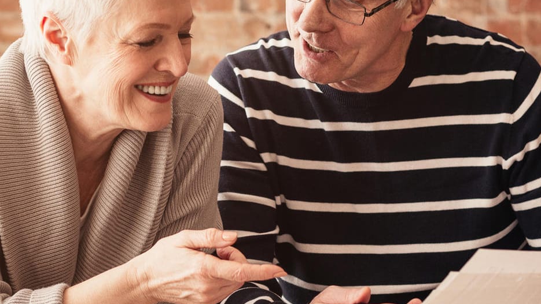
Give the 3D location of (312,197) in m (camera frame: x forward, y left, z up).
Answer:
(1.81, -0.07, -0.08)

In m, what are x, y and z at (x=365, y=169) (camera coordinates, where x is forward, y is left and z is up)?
(1.81, -0.16, -0.03)

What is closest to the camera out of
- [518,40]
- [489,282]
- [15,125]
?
[489,282]

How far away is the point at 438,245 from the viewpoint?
1829mm

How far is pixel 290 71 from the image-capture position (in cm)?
185

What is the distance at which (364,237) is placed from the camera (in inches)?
71.4

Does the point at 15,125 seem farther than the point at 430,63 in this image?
No

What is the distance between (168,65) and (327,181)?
0.46 metres

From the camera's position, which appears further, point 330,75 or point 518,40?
point 518,40

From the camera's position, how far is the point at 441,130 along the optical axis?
182 centimetres

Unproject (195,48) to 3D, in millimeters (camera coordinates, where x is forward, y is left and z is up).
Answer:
(3123, 214, 293)

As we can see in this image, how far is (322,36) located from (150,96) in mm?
379

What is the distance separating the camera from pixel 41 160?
146 centimetres

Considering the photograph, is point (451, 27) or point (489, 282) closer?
point (489, 282)

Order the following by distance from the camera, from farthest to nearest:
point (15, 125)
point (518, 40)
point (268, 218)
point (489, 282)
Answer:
point (518, 40) > point (268, 218) > point (15, 125) > point (489, 282)

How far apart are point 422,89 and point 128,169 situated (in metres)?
0.56

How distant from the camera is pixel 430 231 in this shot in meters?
1.82

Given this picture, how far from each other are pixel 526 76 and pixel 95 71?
0.76m

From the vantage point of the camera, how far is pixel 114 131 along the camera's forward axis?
152cm

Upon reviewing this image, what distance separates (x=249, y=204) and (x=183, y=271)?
0.47m

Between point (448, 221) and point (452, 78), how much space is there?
24 centimetres

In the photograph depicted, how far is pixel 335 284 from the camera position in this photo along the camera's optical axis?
184cm

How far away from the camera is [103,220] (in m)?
1.52
